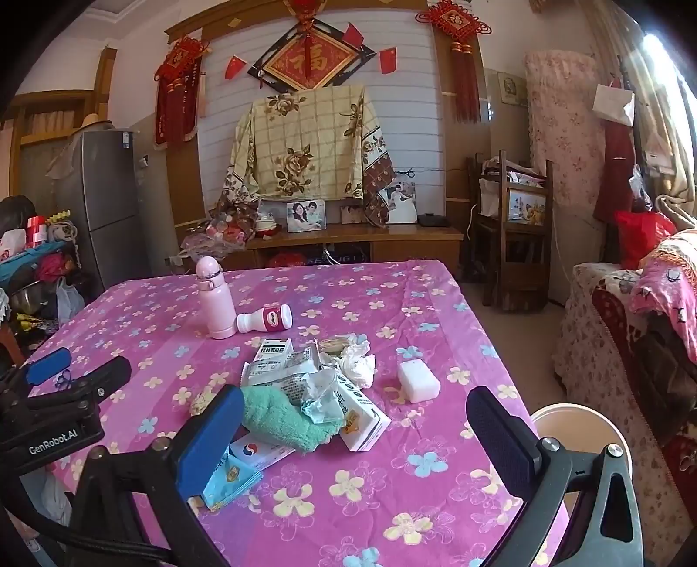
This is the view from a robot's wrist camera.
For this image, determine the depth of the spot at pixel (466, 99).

1.27 m

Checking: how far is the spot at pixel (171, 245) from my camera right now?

1.86 m

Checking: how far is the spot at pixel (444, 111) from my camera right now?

1.37 m

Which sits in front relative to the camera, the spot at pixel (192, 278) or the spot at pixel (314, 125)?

The spot at pixel (192, 278)

